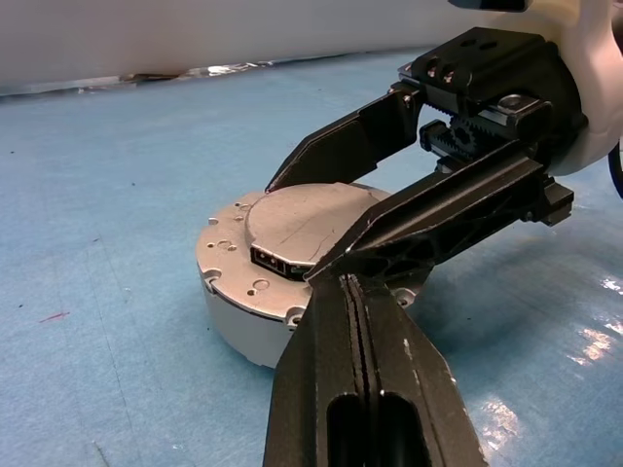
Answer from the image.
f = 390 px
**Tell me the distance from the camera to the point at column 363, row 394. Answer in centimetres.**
Approx. 6.1 cm.

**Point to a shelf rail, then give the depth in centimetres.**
No shelf rail visible.

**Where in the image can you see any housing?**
column 239, row 320

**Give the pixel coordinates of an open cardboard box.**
Not visible.

